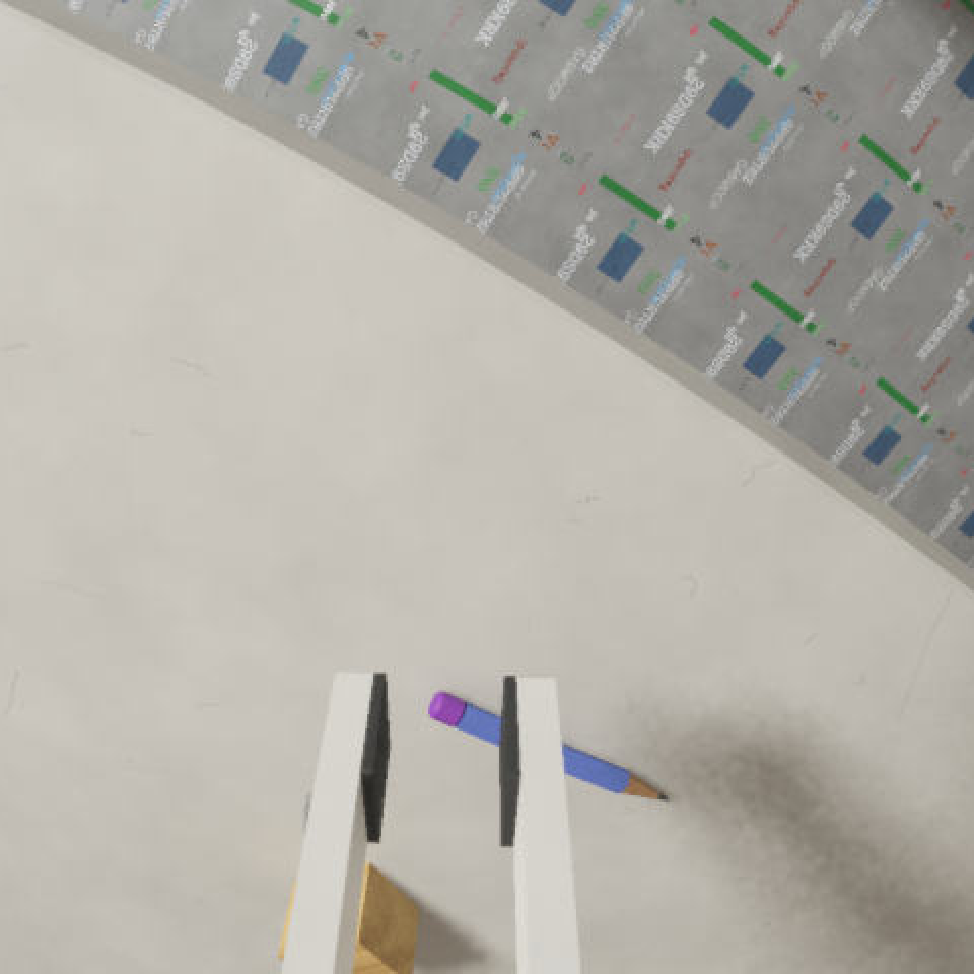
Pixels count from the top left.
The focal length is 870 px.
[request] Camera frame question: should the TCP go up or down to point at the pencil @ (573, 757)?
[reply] down
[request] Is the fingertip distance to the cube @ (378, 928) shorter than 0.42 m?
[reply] yes
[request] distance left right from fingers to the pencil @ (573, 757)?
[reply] 0.038 m to the right
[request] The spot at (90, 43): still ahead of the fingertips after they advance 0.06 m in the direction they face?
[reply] yes
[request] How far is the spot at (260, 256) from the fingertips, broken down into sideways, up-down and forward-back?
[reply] 0.047 m to the left, 0.066 m up, 0.081 m forward
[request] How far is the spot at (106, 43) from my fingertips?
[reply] 0.177 m
